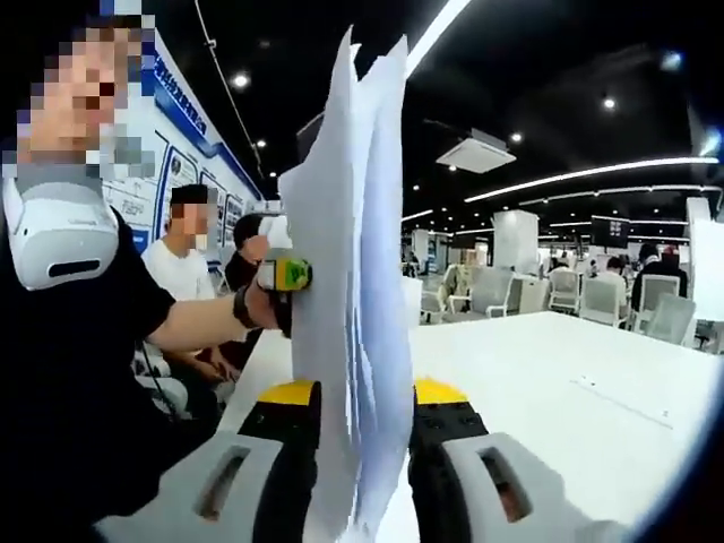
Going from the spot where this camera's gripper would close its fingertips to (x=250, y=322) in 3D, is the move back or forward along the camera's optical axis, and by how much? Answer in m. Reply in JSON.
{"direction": "forward", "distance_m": 0.197}

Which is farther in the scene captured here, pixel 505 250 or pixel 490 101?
pixel 505 250

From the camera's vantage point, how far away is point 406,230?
5.33m

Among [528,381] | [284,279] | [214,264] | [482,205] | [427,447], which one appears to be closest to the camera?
[427,447]

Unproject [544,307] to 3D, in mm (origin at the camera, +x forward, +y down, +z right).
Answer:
(2688, 470, 2640)

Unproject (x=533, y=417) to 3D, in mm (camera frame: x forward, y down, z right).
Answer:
(222, 201, 239)

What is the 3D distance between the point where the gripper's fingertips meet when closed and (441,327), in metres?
0.62

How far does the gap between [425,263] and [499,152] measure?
3.15 meters

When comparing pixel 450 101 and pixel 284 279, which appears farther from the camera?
pixel 450 101

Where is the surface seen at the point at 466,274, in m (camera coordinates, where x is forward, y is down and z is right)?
(2.611, -0.004, 1.222)

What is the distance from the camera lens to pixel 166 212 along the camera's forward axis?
1.48 metres

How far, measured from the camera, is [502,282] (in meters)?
2.18

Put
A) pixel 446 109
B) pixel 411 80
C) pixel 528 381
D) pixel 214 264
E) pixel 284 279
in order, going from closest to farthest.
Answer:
pixel 284 279
pixel 528 381
pixel 411 80
pixel 446 109
pixel 214 264

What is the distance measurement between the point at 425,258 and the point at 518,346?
16.335ft

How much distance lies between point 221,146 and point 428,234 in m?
4.56

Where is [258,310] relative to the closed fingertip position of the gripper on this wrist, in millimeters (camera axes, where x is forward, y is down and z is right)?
(174, -6, -153)

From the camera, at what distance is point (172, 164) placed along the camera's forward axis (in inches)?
56.22

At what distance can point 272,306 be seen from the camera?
287 mm

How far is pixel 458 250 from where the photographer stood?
5.29m

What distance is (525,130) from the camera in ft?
7.41

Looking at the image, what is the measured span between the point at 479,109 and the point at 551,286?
104.18 inches

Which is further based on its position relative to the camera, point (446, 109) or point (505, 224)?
point (505, 224)

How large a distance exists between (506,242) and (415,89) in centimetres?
523.6

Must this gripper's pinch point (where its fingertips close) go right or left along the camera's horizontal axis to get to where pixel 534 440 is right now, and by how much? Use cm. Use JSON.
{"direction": "right", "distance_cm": 19.9}

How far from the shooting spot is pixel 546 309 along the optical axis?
271.0 centimetres

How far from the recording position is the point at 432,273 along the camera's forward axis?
5340 mm

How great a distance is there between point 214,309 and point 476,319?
88.99 inches
